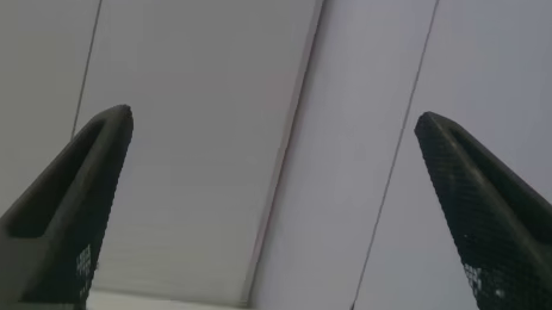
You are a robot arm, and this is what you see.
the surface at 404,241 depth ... 50.7 cm
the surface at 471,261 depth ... 10.1 cm
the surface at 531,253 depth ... 8.1 cm
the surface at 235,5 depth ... 73.0 cm
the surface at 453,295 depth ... 43.0 cm
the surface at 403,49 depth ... 55.0 cm
